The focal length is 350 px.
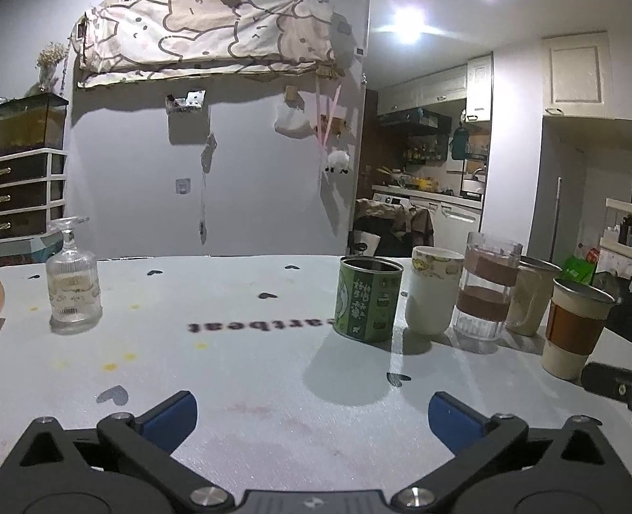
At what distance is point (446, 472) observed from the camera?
61 millimetres

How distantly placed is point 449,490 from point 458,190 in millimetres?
3090

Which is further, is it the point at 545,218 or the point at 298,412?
the point at 545,218

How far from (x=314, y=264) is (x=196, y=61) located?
0.908 meters

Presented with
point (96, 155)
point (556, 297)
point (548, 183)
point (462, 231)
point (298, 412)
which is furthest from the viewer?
point (462, 231)

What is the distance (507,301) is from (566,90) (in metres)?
1.674

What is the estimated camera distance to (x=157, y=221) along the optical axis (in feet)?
3.919

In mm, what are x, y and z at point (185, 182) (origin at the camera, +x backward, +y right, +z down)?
(-1196, -465, -281)

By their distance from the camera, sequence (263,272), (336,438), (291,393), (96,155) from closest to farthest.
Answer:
1. (336,438)
2. (291,393)
3. (263,272)
4. (96,155)

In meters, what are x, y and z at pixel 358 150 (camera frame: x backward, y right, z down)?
(-1.394, 0.173, -0.439)

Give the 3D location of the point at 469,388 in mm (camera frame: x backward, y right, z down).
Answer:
(-295, 148, 120)

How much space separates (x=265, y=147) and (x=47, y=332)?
106.1 centimetres

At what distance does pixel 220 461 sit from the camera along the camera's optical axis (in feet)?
0.617

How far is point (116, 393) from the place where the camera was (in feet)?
0.781

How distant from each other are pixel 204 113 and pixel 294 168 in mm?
400

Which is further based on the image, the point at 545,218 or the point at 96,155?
the point at 545,218

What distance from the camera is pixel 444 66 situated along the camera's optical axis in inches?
90.48

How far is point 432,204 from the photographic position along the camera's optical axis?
2.563 m

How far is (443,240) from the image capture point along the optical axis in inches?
94.84

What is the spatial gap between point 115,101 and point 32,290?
2.948 feet

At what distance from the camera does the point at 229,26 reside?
1070 mm

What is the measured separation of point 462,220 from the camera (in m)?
2.216

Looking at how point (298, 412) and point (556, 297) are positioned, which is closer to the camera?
point (298, 412)
